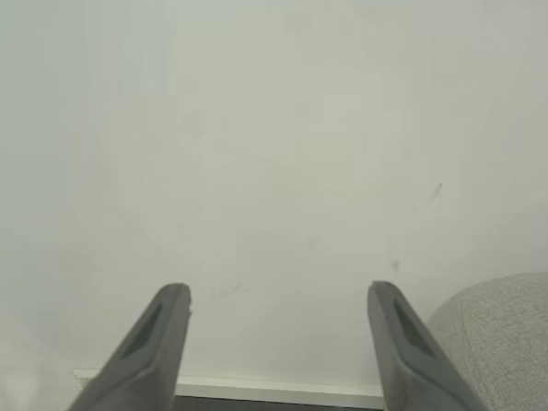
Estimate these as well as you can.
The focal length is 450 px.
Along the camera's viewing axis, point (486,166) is 43.0 centimetres out.
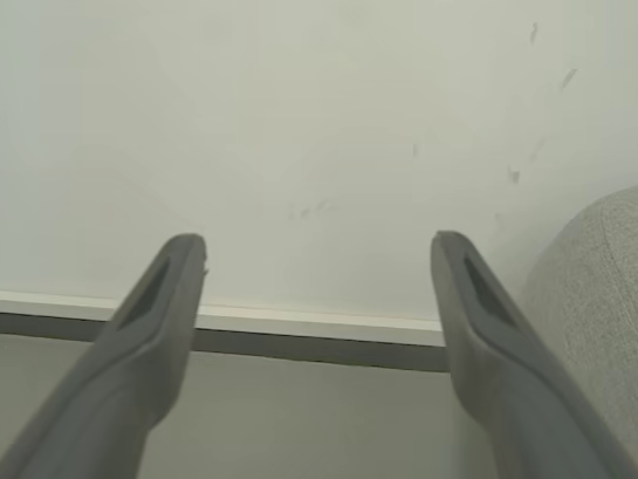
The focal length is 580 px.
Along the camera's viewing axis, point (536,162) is 49.0 centimetres out.
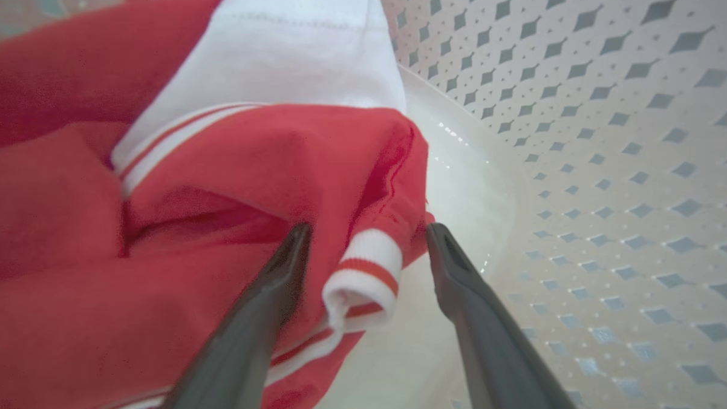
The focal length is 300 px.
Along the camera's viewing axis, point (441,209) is 16.9 centimetres out.
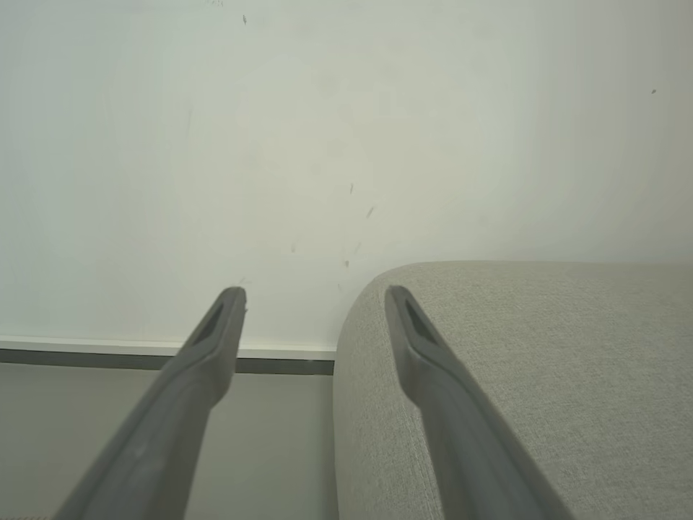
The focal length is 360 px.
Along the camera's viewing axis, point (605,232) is 58.2 centimetres out.
